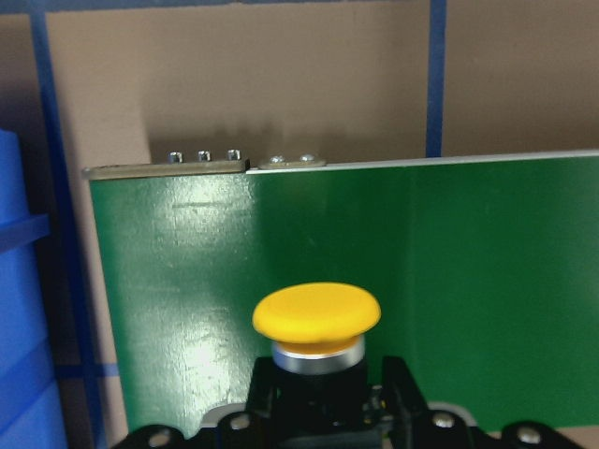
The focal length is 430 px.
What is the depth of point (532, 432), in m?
0.10
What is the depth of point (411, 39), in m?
0.26
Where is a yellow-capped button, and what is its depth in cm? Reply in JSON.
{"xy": [321, 313], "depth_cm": 14.2}
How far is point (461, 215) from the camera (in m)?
0.22
